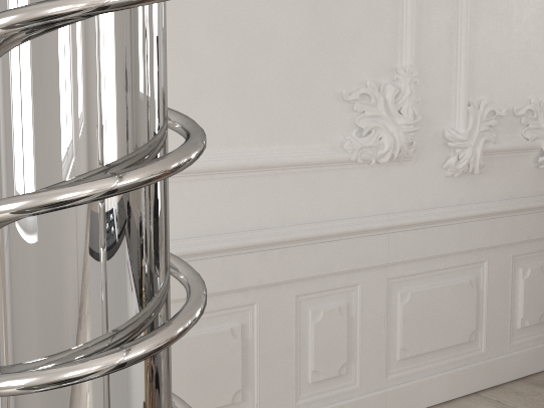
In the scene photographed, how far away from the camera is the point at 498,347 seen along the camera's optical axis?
3.80m

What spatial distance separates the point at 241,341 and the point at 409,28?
1298 mm

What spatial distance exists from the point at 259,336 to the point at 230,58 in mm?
942

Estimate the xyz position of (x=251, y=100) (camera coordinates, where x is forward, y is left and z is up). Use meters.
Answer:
(2.94, 0.07, 0.34)

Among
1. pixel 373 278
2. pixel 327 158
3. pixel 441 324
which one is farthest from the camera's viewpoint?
pixel 441 324

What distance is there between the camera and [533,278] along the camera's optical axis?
3872 millimetres

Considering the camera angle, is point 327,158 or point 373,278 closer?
point 327,158

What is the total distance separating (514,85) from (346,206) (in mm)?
1015

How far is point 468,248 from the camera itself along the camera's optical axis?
360 centimetres

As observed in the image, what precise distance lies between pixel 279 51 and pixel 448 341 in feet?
4.65

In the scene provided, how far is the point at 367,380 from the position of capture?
3.37 m

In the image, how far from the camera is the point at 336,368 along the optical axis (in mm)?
3262

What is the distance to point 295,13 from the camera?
2998 millimetres

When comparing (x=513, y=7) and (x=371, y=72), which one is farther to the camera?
(x=513, y=7)

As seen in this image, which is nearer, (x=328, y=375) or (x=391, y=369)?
(x=328, y=375)

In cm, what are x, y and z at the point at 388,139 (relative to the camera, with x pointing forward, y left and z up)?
(324, -43, 24)

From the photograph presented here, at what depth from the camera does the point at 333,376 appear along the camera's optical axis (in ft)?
10.7

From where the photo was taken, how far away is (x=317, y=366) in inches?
126

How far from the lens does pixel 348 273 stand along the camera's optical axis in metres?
3.26

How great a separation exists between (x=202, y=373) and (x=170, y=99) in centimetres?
89

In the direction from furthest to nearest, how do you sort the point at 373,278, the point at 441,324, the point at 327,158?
the point at 441,324, the point at 373,278, the point at 327,158

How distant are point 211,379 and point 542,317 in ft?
5.71

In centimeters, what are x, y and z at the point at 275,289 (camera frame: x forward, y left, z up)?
(307, -1, -30)
